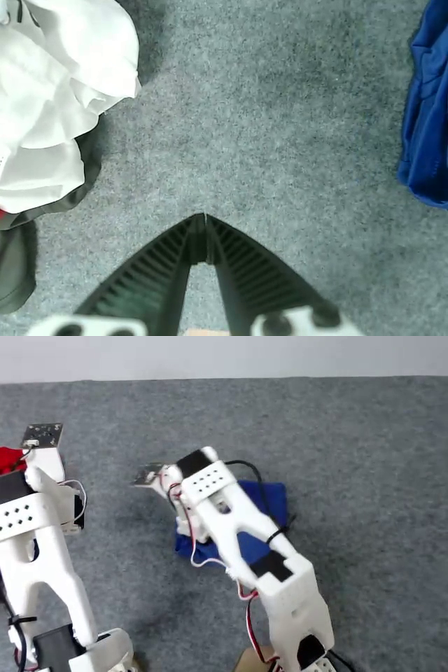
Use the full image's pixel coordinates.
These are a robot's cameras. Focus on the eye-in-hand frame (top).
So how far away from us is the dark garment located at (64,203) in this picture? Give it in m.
About 0.220 m
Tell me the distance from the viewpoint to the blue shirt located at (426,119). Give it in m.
About 0.196 m
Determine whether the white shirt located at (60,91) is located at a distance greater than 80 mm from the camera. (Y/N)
Y
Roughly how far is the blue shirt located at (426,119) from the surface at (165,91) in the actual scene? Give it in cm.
About 16.9 cm
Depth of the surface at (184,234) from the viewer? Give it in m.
About 0.118 m
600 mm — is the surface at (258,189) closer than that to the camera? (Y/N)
Y
